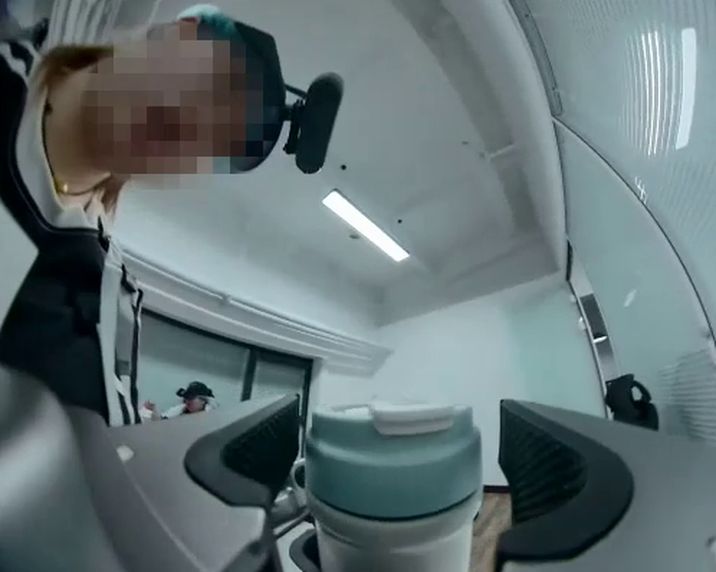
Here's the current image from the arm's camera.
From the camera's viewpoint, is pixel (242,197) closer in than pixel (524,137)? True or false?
False.
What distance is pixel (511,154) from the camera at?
4.9 ft.
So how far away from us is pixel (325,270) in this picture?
11.3 ft.
